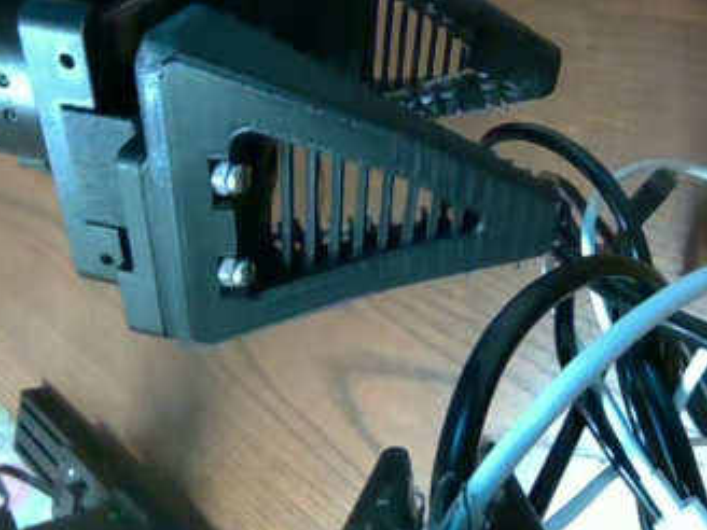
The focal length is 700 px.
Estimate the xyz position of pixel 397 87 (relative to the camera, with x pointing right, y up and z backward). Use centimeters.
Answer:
(1.4, 5.4, -21.1)

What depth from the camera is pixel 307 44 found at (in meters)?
0.198

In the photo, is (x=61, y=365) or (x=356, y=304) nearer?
(x=356, y=304)

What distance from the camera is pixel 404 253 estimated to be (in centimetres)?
13.9

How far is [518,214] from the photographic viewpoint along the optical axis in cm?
13.0

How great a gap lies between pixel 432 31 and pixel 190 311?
11.2 centimetres

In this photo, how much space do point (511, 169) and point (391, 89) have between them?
0.298 feet

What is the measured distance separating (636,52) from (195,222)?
22.5 cm

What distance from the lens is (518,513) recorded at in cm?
7.3

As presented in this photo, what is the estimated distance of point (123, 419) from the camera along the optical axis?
0.577m

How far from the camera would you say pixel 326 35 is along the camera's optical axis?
8.03 inches

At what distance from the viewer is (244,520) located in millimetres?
472

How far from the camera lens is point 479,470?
0.267 feet

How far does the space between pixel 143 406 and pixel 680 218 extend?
42.8cm

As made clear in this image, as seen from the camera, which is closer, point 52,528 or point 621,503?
point 621,503

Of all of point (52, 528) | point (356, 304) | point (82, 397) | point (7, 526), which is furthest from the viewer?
point (82, 397)

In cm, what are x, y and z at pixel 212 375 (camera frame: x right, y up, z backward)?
(-9.5, -7.6, -49.2)

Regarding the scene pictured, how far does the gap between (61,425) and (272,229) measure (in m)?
0.540

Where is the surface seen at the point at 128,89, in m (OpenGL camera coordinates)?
(-0.042, 0.033, -0.138)

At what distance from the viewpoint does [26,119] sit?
0.536 feet

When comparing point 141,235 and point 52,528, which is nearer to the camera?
point 141,235

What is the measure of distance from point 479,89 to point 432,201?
3.25 inches

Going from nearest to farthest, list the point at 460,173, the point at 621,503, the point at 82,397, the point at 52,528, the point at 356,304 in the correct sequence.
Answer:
the point at 460,173 < the point at 621,503 < the point at 356,304 < the point at 52,528 < the point at 82,397
